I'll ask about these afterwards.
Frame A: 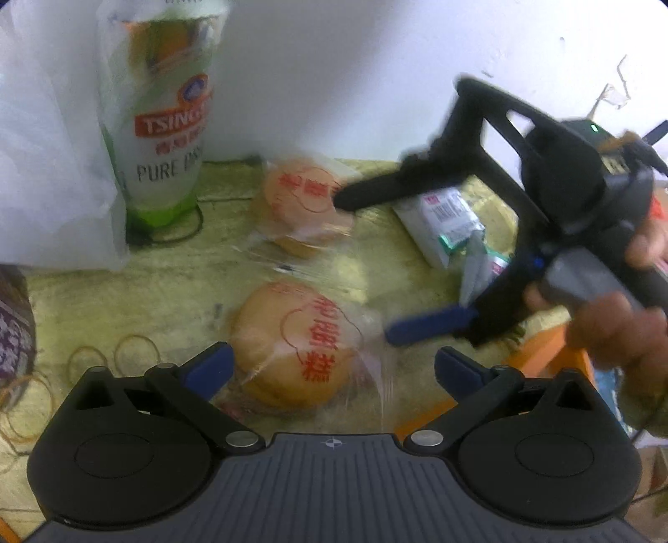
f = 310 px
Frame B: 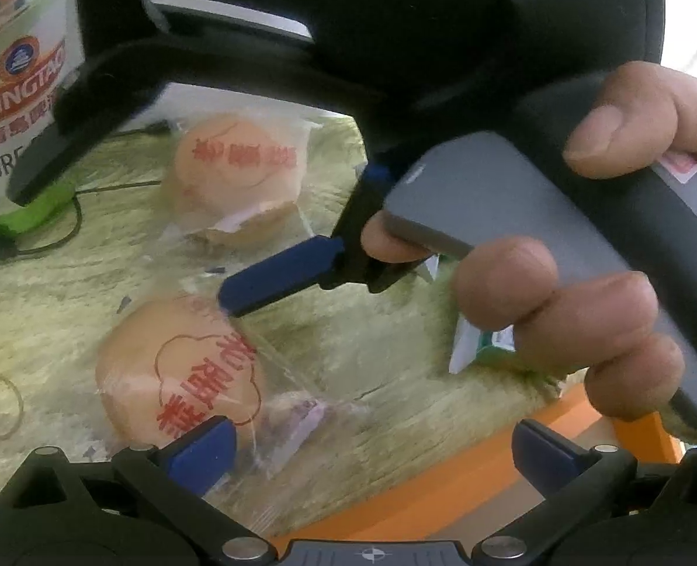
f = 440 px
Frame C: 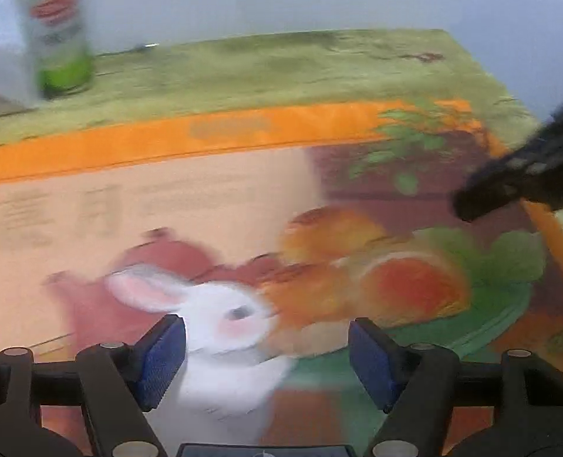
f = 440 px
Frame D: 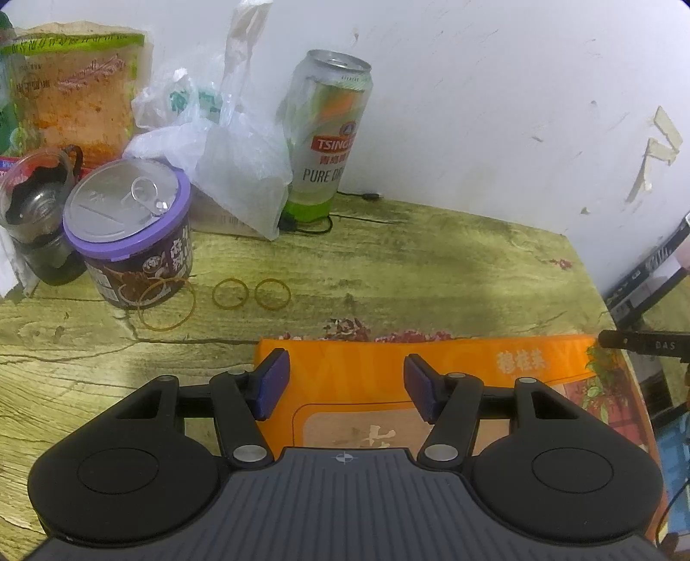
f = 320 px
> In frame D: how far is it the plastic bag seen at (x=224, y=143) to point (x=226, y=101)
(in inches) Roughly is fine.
1
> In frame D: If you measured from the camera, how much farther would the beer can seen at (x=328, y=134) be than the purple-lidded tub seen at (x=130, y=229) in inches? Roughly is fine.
3
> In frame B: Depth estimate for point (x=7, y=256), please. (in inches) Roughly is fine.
7
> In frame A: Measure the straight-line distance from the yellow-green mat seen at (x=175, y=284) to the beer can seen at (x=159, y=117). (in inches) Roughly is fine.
4
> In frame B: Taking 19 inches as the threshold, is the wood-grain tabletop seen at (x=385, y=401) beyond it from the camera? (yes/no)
No.
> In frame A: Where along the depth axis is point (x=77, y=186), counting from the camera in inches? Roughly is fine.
4
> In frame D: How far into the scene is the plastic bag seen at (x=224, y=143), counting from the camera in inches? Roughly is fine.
8
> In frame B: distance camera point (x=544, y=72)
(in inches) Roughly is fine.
4
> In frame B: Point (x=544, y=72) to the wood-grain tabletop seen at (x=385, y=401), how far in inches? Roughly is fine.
8
